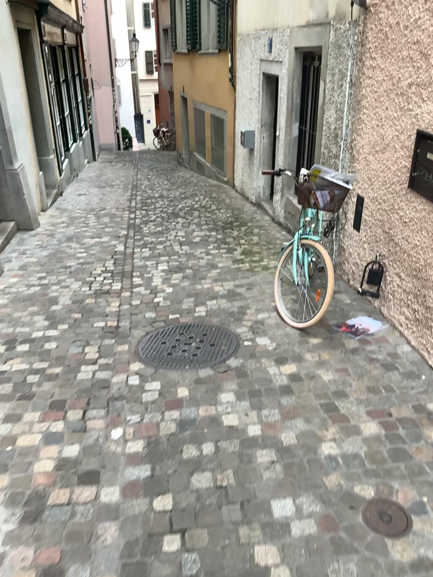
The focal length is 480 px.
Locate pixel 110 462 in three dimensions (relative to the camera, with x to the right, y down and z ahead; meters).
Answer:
(-0.49, 0.84, 2.24)

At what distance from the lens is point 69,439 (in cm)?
238

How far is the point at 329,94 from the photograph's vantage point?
4.36 m

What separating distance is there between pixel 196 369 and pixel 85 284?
1863 millimetres

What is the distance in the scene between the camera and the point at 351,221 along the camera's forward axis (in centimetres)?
404

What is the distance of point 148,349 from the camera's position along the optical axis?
10.9ft

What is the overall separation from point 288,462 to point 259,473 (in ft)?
0.50

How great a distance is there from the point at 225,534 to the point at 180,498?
263 millimetres

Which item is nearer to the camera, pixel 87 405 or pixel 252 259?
pixel 87 405

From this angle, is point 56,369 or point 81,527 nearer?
point 81,527

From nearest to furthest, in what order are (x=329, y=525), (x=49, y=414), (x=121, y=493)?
(x=329, y=525) → (x=121, y=493) → (x=49, y=414)

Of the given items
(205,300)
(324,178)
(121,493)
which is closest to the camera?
(121,493)

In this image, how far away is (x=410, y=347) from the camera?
3.11m

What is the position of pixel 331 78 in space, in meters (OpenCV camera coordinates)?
(1.03, -1.82, 4.31)

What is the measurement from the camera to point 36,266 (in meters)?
4.89

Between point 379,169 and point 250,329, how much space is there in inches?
58.2

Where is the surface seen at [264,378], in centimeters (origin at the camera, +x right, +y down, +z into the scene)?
(29, 57, 285)

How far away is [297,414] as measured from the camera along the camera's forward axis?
250 cm

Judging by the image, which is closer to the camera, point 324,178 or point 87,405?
point 87,405

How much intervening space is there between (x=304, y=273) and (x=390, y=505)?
8.35 ft

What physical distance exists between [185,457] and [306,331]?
1.46m

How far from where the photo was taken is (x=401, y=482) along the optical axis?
2.04m

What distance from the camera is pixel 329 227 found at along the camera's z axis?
466 centimetres
